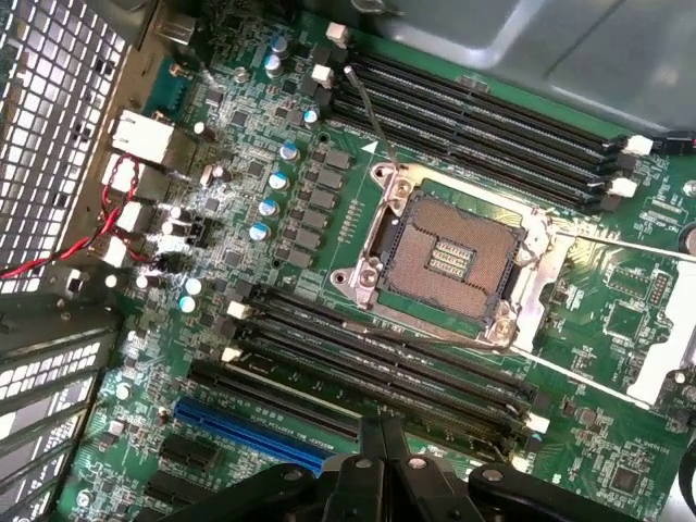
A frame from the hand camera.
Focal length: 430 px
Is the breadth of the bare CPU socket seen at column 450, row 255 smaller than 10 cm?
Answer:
Yes.
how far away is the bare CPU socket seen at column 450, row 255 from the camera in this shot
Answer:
21.3 cm.
